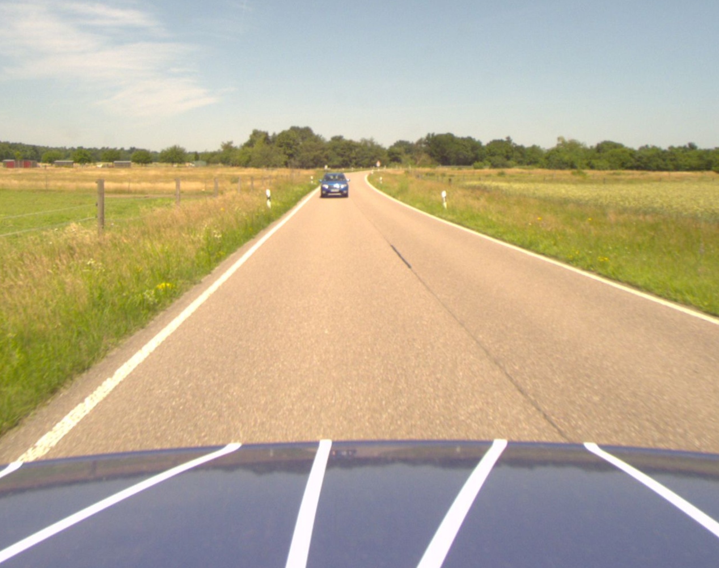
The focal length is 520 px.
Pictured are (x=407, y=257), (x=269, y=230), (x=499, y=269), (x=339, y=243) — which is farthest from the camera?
(x=269, y=230)

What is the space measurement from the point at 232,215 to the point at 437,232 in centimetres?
625

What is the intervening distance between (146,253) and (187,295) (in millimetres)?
1932

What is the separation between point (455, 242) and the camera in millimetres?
13370

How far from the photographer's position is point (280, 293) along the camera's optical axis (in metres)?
7.51

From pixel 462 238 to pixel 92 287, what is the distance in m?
9.89

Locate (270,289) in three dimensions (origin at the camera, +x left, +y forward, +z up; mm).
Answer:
(1341, 7718, -67)

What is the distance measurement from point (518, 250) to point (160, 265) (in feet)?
25.9

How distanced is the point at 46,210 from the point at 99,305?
1740cm

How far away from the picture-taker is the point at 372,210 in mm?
23273

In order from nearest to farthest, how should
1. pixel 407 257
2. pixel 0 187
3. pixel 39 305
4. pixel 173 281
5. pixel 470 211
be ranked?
pixel 39 305, pixel 173 281, pixel 407 257, pixel 470 211, pixel 0 187

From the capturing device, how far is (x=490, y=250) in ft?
39.5

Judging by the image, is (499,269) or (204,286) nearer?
(204,286)

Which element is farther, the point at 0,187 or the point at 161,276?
the point at 0,187

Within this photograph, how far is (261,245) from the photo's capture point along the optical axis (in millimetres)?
12024

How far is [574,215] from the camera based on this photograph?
20332mm

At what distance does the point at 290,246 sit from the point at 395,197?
921 inches

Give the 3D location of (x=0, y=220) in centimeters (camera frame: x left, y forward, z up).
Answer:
(1187, 1619, 204)

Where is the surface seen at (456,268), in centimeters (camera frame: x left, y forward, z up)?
(-170, 951, 30)

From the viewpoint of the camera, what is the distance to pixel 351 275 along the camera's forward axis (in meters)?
8.66

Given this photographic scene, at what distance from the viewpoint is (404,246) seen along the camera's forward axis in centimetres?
1205

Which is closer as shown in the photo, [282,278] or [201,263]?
[282,278]

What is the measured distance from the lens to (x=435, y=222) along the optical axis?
743 inches
